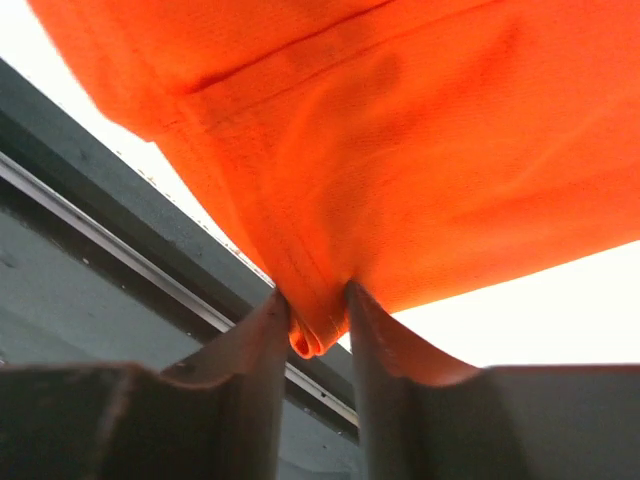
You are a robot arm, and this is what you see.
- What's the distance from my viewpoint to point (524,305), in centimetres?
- About 16.5cm.
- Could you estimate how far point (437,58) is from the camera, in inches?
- About 3.9in.
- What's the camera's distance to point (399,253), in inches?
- About 5.2in.
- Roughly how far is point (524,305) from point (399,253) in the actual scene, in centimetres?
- About 7.2cm.
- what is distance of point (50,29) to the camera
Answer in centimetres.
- About 8.4cm.
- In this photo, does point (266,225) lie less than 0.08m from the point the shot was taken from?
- Nope.
